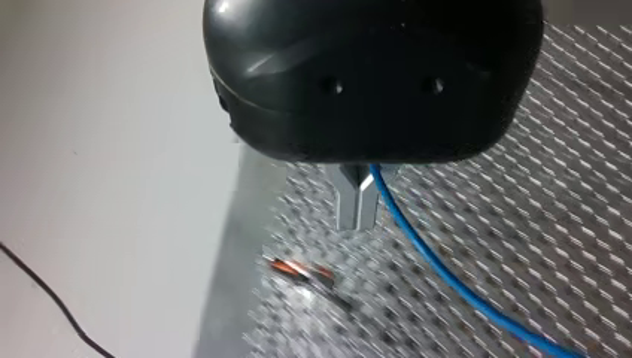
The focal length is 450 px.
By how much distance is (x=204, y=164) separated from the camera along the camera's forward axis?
48.1cm

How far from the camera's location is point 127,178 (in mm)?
497

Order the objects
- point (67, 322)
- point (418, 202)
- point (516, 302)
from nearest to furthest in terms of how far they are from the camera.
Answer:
point (516, 302) < point (418, 202) < point (67, 322)

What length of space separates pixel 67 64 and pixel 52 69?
0.072 ft

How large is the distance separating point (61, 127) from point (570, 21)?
1.869 feet

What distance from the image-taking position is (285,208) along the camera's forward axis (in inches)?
17.34

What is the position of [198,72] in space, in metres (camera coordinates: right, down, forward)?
(-0.142, -0.137, 0.533)

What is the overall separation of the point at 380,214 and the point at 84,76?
415 mm

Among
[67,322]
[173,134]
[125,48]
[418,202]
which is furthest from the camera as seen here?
[125,48]

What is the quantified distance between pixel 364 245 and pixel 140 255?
22.7 centimetres

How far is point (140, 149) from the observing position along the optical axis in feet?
1.664

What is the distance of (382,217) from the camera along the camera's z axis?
0.415 m

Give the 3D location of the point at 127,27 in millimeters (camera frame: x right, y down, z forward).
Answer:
(-245, -206, 581)

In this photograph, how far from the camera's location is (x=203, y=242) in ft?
1.469

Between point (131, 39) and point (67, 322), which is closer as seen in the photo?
point (67, 322)

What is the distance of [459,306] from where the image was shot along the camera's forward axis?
14.64 inches

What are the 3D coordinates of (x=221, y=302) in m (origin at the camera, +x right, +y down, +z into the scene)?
(-0.091, 0.105, 0.420)

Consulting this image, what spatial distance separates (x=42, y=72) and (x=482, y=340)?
60.3 centimetres

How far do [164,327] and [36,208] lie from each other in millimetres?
222

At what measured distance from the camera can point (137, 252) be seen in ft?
1.510

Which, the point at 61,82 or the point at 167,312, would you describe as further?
the point at 61,82

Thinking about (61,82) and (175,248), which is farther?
(61,82)

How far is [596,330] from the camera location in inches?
13.51
